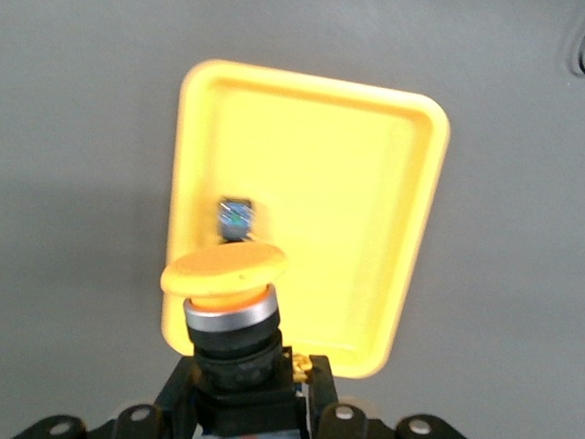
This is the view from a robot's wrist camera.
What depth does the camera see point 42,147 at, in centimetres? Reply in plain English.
The z-distance from the camera to point 42,147 is 44.7 centimetres.
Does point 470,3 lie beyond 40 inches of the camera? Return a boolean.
False
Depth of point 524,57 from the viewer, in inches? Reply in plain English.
Point 524,57 sits 17.6 inches from the camera.
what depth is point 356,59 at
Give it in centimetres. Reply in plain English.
In camera coordinates, point 356,59 has a depth of 43.9 centimetres.
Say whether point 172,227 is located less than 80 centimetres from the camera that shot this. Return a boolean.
True
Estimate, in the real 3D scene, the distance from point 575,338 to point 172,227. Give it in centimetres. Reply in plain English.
The segment joining point 575,338 and point 172,227 has a length of 52.1 centimetres.
